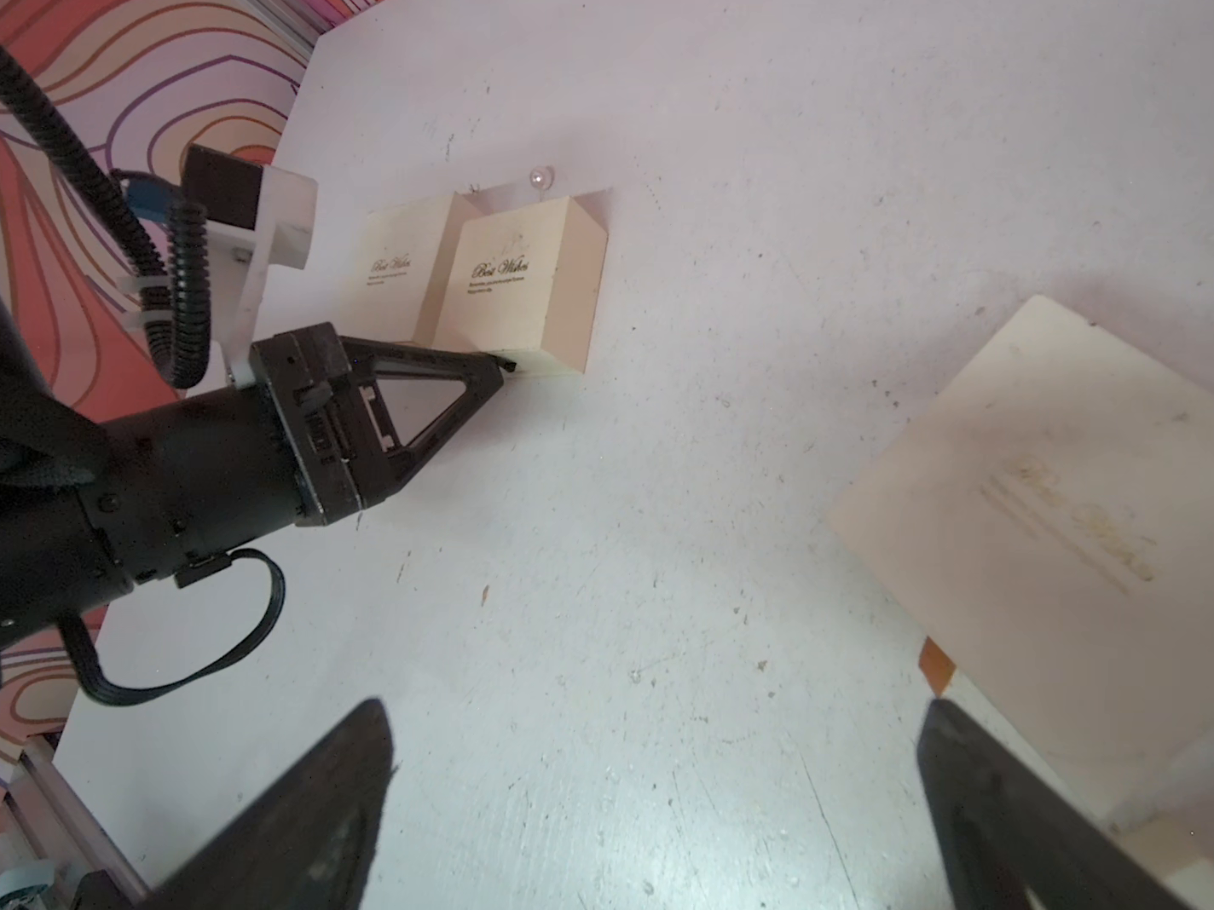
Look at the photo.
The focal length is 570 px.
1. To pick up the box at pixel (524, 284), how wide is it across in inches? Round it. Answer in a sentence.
The real-world width of the box at pixel (524, 284) is close to 3 inches.
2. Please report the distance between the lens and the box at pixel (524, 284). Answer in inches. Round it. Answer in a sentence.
The scene depth at the box at pixel (524, 284) is 12 inches.
